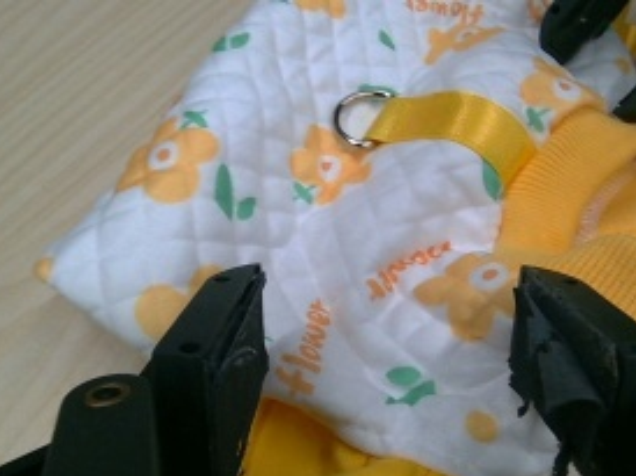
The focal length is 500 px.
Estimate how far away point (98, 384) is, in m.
0.067
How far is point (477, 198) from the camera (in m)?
0.133
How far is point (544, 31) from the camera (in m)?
0.172
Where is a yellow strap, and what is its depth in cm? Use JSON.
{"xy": [456, 117], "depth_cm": 13.8}
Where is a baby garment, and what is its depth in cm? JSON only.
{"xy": [391, 231], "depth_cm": 13.3}
